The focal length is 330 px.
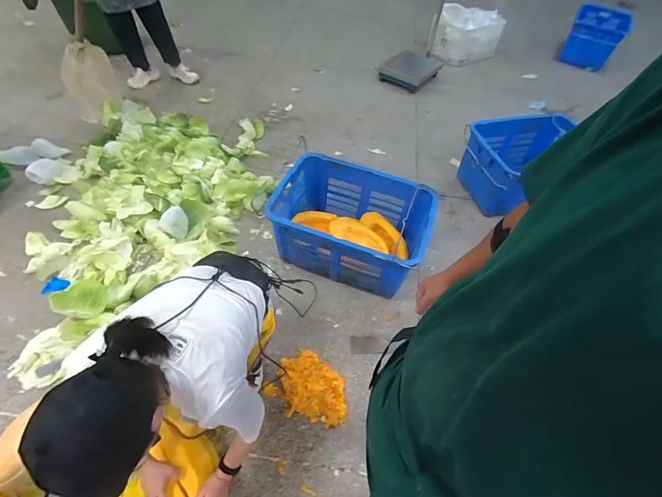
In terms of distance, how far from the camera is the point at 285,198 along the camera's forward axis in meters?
1.593

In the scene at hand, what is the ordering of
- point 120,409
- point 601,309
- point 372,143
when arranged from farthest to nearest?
point 372,143, point 120,409, point 601,309

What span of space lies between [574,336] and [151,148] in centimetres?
204.1

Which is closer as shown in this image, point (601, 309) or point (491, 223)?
point (601, 309)

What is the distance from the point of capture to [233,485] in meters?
1.124

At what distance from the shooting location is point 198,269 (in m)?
1.061

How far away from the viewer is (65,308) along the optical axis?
1406mm

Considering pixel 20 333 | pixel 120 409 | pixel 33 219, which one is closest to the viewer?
pixel 120 409

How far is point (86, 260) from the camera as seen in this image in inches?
61.57

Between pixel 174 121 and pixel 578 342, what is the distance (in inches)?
94.14

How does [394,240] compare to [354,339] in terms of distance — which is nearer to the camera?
[354,339]

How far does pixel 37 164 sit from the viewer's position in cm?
179.6

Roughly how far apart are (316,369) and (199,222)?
3.165ft

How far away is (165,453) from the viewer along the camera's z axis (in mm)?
1015

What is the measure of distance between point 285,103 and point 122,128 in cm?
114.3

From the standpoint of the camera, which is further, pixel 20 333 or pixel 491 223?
pixel 491 223

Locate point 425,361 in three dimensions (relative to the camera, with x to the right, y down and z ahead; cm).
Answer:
(10.6, 12.5, 36.7)

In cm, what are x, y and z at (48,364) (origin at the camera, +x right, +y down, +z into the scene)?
(-110.1, 45.3, 133.3)

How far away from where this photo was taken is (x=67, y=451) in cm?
51.2

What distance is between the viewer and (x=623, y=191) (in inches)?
8.21

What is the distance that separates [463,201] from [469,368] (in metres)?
1.839

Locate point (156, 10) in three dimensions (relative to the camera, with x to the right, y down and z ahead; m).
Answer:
(-1.120, -1.526, 2.183)

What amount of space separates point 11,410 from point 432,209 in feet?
5.893
